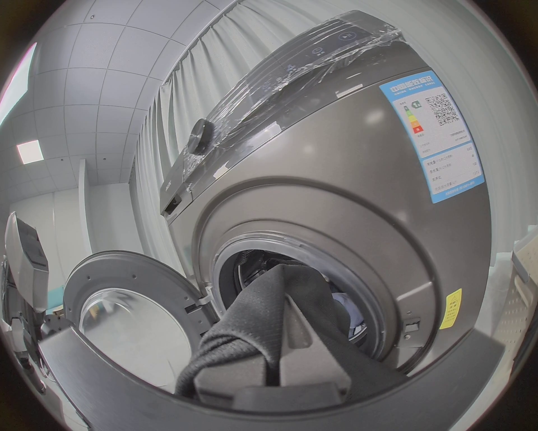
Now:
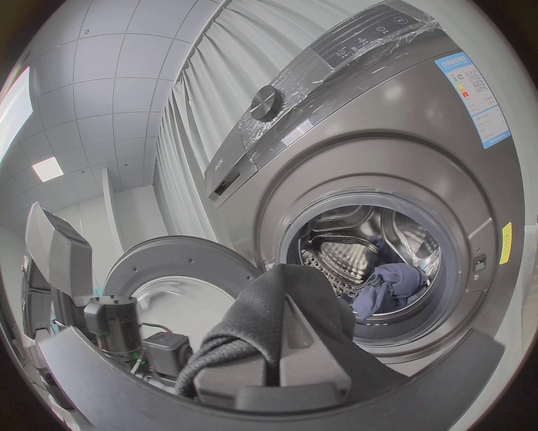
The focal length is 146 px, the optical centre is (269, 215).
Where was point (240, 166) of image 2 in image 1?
[181, 192]
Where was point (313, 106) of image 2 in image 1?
[234, 146]
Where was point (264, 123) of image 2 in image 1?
[197, 157]
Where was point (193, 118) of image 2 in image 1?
[174, 122]
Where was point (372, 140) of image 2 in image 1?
[284, 186]
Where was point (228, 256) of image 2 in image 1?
[168, 275]
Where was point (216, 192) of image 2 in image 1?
[166, 211]
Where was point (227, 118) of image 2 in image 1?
hidden
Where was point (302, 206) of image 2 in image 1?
[227, 240]
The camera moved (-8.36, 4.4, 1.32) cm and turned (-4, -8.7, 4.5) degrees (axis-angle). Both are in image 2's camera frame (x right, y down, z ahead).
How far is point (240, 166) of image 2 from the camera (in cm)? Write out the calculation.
In image 1: (181, 192)
Lens distortion: too large to triangulate
Estimated depth ~ 27.4 cm
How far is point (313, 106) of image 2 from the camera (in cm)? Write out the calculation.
In image 1: (234, 146)
Lens distortion: too large to triangulate
Estimated depth ~ 15.8 cm
